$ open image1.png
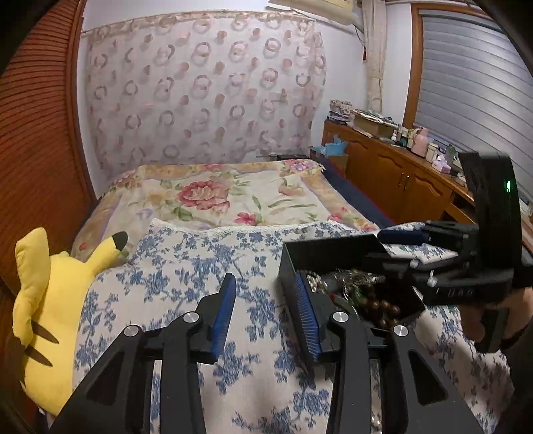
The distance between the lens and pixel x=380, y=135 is 1418 mm.
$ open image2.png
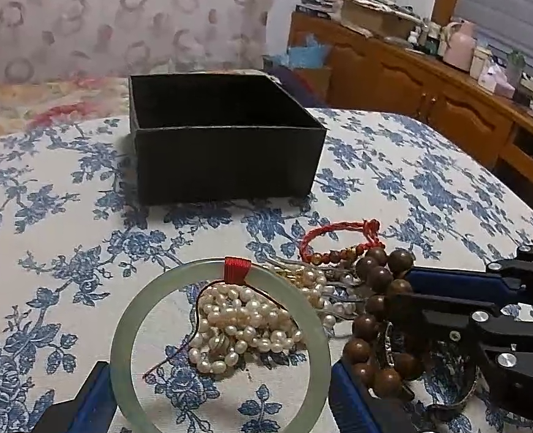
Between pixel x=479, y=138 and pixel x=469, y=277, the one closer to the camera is pixel x=469, y=277.
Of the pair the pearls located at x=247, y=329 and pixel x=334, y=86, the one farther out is pixel x=334, y=86.
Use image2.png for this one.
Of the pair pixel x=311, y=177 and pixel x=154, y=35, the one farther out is pixel x=154, y=35.
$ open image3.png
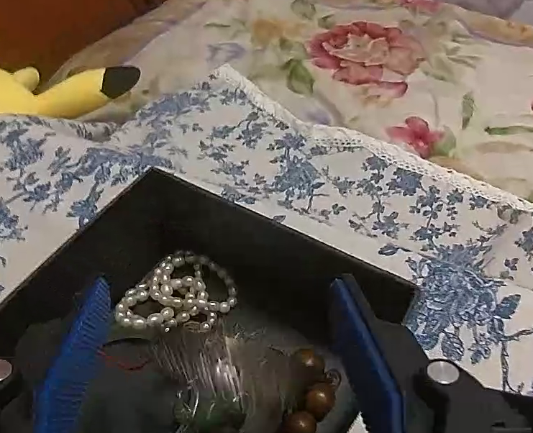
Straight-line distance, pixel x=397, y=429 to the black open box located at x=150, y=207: 158 mm.
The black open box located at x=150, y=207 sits 202 mm from the camera.
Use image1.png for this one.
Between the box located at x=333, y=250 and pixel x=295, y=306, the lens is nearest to pixel x=295, y=306.
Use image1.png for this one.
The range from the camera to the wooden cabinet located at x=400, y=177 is 1264 mm.
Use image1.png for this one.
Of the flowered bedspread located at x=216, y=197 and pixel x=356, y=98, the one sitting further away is pixel x=356, y=98.
